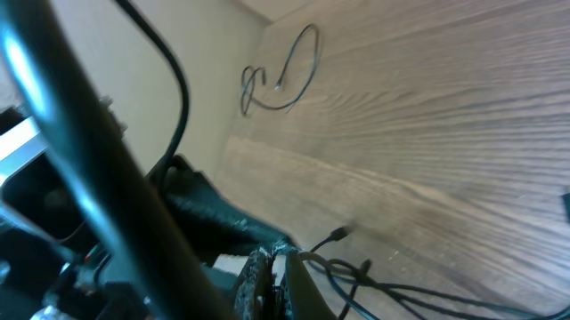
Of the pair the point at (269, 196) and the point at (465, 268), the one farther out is the point at (269, 196).
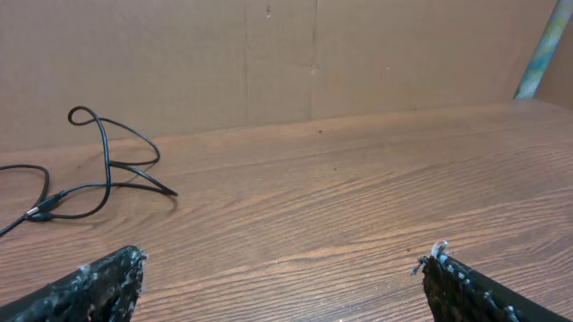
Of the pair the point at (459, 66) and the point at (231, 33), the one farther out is the point at (459, 66).
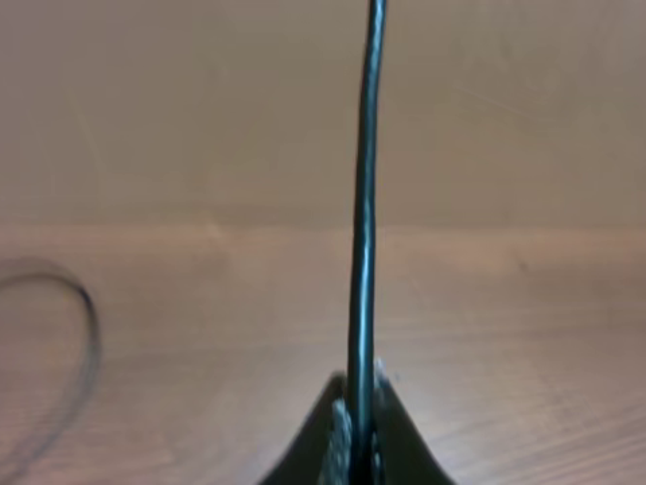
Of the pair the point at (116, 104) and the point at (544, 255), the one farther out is the point at (544, 255).
